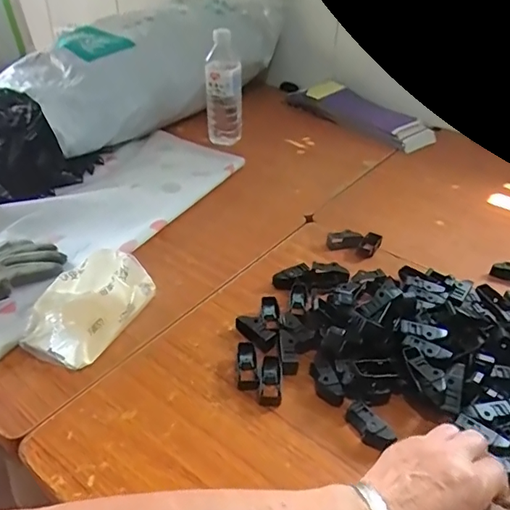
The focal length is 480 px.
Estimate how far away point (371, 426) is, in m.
0.446
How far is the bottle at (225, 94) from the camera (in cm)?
92.4
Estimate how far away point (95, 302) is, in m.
0.511
